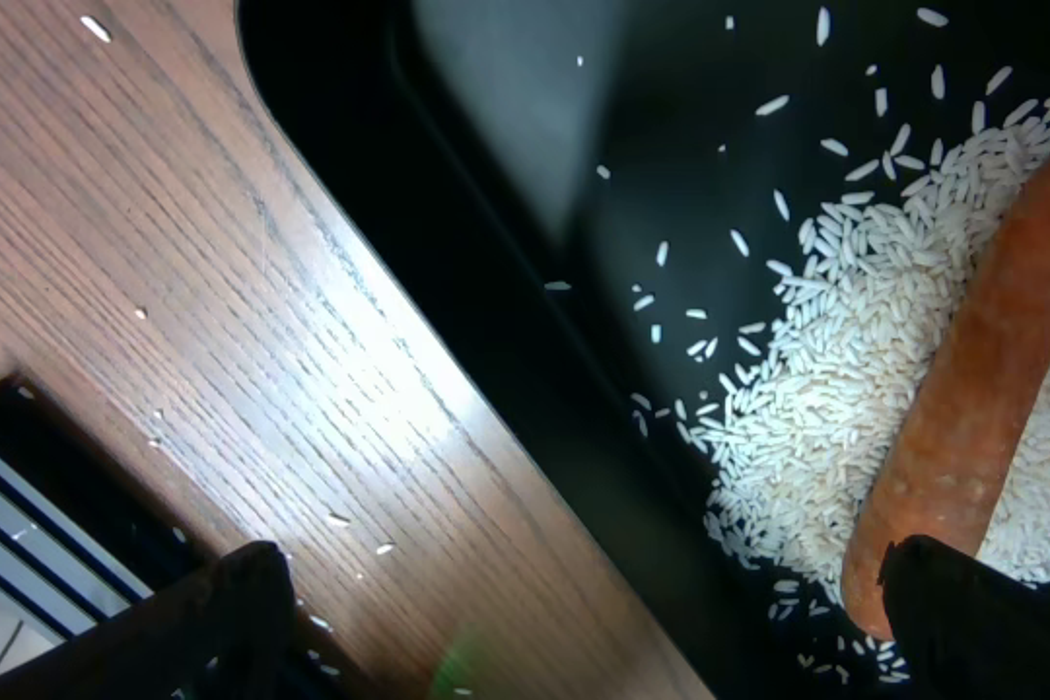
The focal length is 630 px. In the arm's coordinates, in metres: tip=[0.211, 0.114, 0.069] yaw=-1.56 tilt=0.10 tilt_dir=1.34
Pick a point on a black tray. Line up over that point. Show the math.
Black tray: pixel (407, 90)
Going straight down, the gripper lands at: (610, 351)
Offset right in the picture ~ -0.048 m
Offset up in the picture ~ 0.064 m
Picture right, in the arm's axes = (cos(yaw), sin(yaw)) = (cos(-1.56), sin(-1.56)) = (0.011, -1.000)
Picture up, in the arm's axes = (-sin(yaw), cos(yaw)) = (1.000, 0.011)
Move = offset right * picture right + offset up * picture up = -0.048 * (0.011, -1.000) + 0.064 * (1.000, 0.011) = (0.063, 0.049) m
New position = tip + move = (0.211, 0.114) + (0.063, 0.049) = (0.274, 0.163) m
Length of the move = sqrt(0.063**2 + 0.049**2) = 0.080 m
Lined up before the move (within 0.02 m)? 0.080 >= 0.02, so no
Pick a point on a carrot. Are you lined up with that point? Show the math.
Carrot: pixel (947, 465)
Going straight down, the gripper lands at: (610, 351)
Offset right in the picture ~ 0.081 m
Offset up in the picture ~ -0.014 m
Picture right, in the arm's axes = (cos(yaw), sin(yaw)) = (cos(-1.56), sin(-1.56)) = (0.011, -1.000)
Picture up, in the arm's axes = (-sin(yaw), cos(yaw)) = (1.000, 0.011)
Move = offset right * picture right + offset up * picture up = 0.081 * (0.011, -1.000) + (-0.014) * (1.000, 0.011) = (-0.013, -0.081) m
New position = tip + move = (0.211, 0.114) + (-0.013, -0.081) = (0.198, 0.033) m
Length of the move = sqrt((-0.013)**2 + (-0.081)**2) = 0.082 m
Lined up (within 0.02 m)? 0.082 >= 0.02, so no
